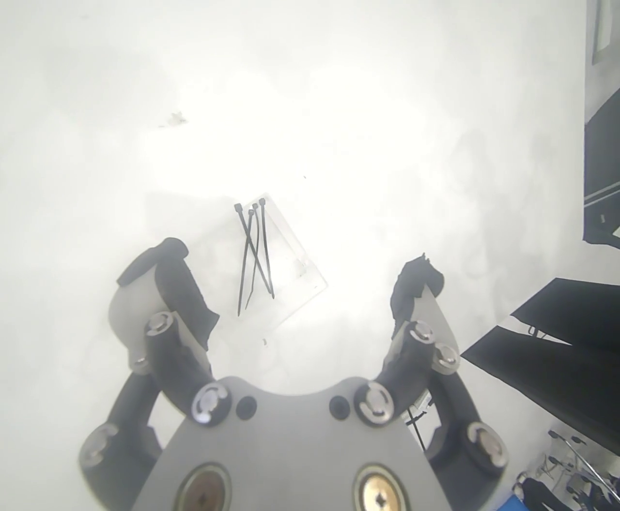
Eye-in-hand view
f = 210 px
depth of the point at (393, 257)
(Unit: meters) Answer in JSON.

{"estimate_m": 0.252}

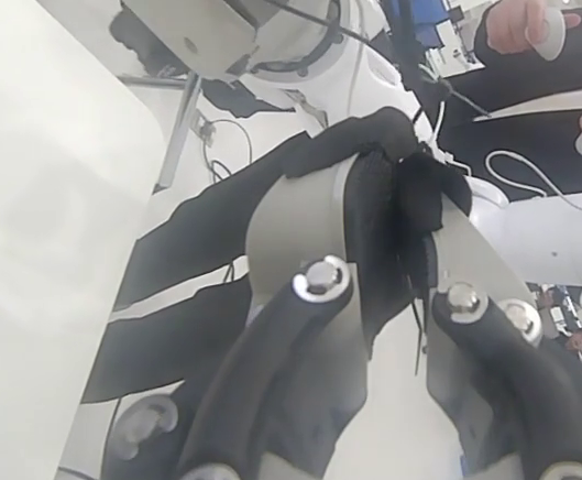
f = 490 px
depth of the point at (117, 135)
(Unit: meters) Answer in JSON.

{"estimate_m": 0.580}

